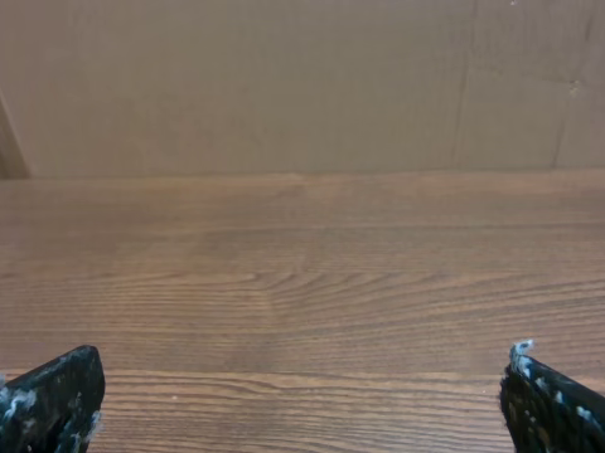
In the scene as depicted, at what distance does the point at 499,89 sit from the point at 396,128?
0.476ft

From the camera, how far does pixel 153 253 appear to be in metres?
0.455

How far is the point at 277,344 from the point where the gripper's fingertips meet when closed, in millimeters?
241

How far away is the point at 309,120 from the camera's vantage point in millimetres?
591

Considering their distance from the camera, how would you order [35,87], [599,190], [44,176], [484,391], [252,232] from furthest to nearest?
[44,176] → [35,87] → [599,190] → [252,232] → [484,391]

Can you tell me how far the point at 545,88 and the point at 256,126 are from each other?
0.401 meters

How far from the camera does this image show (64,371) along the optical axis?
0.266 feet

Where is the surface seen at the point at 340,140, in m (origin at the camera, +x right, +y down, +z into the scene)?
(0.057, -0.127, 0.602)

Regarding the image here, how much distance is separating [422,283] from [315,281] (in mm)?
101

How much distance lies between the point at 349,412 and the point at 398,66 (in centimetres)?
44.7

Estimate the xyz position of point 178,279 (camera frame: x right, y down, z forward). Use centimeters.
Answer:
(-12.4, 5.3, 41.0)

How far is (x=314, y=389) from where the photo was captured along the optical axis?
0.288 metres

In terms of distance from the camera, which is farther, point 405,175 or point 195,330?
point 405,175

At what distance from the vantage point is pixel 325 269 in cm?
40.9

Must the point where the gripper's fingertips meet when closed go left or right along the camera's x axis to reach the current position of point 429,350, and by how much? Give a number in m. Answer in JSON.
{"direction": "right", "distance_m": 0.097}

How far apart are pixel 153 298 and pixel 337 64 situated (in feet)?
1.246

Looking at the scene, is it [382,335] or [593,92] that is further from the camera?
[593,92]

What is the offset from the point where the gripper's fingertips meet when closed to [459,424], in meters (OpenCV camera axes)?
(0.099, 0.093, 0.162)

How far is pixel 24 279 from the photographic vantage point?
0.427m

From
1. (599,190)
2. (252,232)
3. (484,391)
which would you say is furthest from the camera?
(599,190)

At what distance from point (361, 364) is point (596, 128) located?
50.8 centimetres

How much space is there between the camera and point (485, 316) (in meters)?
0.339

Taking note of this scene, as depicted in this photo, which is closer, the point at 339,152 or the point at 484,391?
the point at 484,391

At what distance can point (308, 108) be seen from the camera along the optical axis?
0.583m

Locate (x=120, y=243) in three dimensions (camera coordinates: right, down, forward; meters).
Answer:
(-0.212, 0.020, 0.479)

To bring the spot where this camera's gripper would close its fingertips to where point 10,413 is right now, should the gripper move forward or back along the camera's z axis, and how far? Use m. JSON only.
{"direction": "back", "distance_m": 0.028}

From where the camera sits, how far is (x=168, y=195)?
586mm
